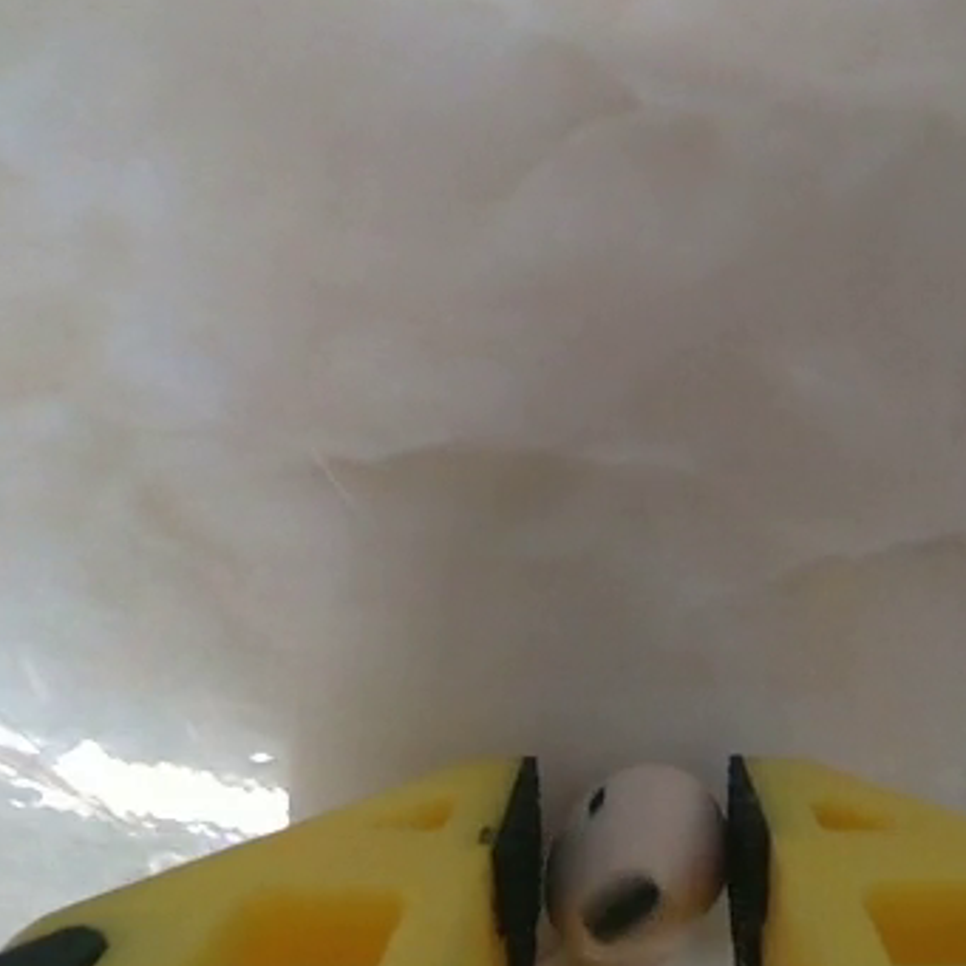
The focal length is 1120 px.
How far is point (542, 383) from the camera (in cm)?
9.1
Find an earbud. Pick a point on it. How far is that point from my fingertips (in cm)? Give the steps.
Where the fingertips would meet: pixel (637, 812), depth ~ 9.3 cm
Earbud: pixel (638, 848), depth ~ 8.4 cm
Ahead = object depth - fingertip depth = 8.4 - 9.3 = -0.9 cm
Right of the fingertips ~ 0.0 cm
Down from the fingertips ~ -0.1 cm
Straight-line distance = sqrt(ahead**2 + right**2 + down**2) = sqrt((-0.9)**2 + 0.0**2 + (-0.1)**2) = 0.9 cm
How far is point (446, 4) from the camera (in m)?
0.09
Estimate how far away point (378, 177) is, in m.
0.09
